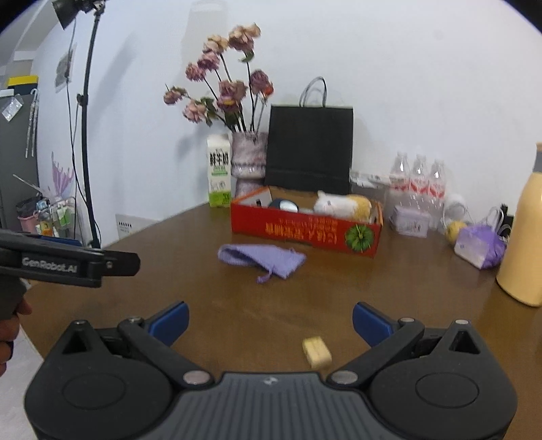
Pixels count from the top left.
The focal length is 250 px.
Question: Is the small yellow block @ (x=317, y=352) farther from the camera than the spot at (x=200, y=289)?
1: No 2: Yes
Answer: 1

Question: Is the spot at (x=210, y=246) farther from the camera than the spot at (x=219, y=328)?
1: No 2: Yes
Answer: 2

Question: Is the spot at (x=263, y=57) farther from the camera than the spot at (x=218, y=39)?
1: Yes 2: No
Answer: 1

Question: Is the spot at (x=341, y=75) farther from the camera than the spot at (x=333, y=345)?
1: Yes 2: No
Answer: 1

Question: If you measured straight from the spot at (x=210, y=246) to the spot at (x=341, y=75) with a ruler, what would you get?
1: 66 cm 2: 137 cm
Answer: 1

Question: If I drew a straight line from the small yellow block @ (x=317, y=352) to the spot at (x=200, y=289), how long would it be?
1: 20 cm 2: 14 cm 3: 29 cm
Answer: 1

